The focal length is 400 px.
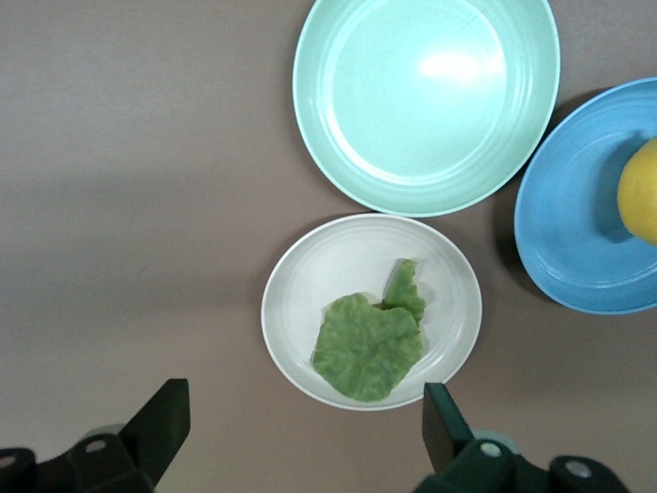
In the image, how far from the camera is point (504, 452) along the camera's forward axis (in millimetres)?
103

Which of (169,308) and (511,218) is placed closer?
(511,218)

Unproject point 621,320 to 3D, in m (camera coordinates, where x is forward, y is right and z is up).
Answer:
(0.386, 0.284, -0.069)

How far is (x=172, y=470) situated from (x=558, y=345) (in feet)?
1.437

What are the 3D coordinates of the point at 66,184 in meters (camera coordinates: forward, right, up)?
(0.344, -0.231, 0.058)

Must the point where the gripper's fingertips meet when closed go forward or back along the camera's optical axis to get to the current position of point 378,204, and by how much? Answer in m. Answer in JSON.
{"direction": "forward", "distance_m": 0.159}

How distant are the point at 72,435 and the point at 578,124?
22.77 inches

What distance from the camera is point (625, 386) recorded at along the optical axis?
0.410 metres

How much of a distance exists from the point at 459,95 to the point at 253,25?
0.170 m

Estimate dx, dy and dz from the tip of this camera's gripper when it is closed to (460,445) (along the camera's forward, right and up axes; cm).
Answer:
(-5.1, 4.7, 0.7)

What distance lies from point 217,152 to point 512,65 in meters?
0.246

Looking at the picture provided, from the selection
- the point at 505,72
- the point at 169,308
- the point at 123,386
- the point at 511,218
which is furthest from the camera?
the point at 123,386

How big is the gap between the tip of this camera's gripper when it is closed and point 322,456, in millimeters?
322

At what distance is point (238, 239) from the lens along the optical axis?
0.360 meters

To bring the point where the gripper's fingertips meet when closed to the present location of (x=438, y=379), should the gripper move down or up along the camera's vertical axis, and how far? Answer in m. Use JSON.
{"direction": "down", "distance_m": 0.062}

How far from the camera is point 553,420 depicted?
424 mm

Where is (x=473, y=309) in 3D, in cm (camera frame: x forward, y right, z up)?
(35.7, 12.8, -5.3)

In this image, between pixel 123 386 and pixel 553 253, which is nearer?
pixel 553 253

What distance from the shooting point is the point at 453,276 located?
1.169 feet

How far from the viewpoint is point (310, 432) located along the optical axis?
1.411ft

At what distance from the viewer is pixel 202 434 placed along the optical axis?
0.431 meters

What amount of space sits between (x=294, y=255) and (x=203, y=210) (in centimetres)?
9.0

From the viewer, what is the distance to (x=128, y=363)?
40.1cm

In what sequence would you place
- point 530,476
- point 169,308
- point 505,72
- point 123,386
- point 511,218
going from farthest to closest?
point 123,386, point 169,308, point 511,218, point 505,72, point 530,476

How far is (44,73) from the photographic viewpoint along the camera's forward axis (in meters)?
0.316

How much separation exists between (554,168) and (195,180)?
1.001ft

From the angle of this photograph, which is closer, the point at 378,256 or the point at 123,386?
the point at 378,256
